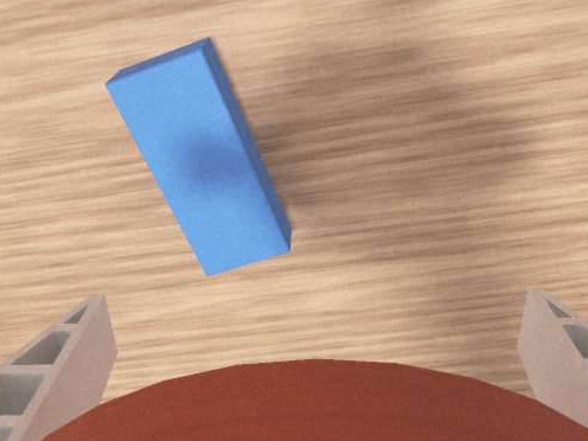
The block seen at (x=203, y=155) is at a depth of 8.4 in.
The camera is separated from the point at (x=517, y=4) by 8.0 in.
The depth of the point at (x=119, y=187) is 9.6 in.
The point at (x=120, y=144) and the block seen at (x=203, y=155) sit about 1.7 in from each other.
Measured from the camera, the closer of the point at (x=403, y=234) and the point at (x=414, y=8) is the point at (x=414, y=8).
